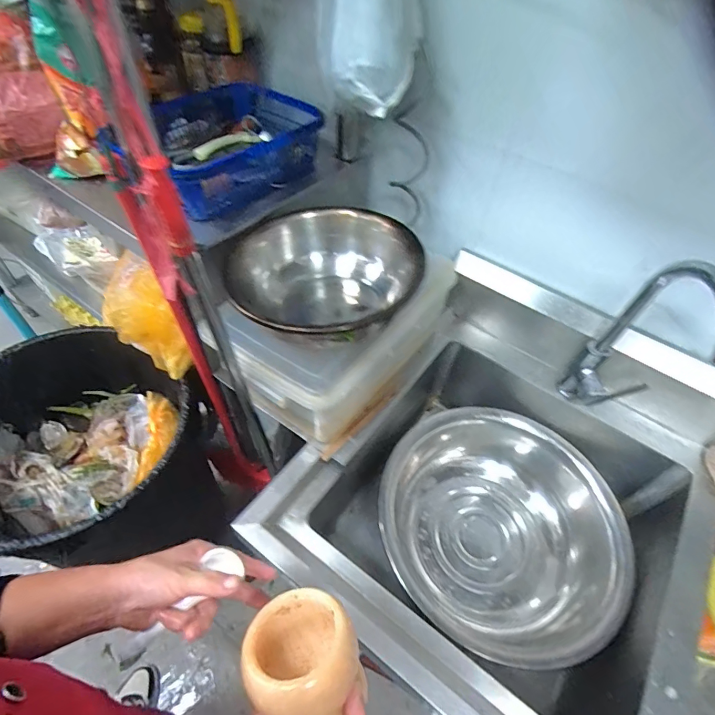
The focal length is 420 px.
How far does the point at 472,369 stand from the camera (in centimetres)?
106.8

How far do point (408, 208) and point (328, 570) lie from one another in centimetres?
71.5

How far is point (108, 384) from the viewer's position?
1.09 meters

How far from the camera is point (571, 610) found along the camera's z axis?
30.08 inches

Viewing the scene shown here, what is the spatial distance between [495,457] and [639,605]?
0.34 metres

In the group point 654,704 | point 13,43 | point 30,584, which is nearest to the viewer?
point 30,584

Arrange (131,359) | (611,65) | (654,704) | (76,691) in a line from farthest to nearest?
1. (131,359)
2. (611,65)
3. (654,704)
4. (76,691)

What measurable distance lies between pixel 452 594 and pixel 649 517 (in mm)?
438

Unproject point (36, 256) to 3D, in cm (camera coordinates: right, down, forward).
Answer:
(-96.1, -30.3, 126.3)

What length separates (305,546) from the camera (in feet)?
2.16

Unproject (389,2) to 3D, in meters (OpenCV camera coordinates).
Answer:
(0.044, -0.500, 0.600)

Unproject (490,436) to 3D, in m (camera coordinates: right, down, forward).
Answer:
(0.293, 0.173, 0.926)

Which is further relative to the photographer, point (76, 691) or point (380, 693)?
point (380, 693)

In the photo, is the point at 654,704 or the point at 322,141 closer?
the point at 654,704

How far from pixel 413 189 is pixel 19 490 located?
1.02 metres

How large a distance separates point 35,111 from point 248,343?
1.913ft

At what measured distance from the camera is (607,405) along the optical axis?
0.87 meters

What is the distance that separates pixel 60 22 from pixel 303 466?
75.7cm

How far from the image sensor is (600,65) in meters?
0.66

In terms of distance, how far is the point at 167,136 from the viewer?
0.83m

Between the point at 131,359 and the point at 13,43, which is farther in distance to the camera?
the point at 131,359

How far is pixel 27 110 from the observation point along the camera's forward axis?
76.0cm

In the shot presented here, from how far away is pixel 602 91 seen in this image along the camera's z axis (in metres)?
0.67
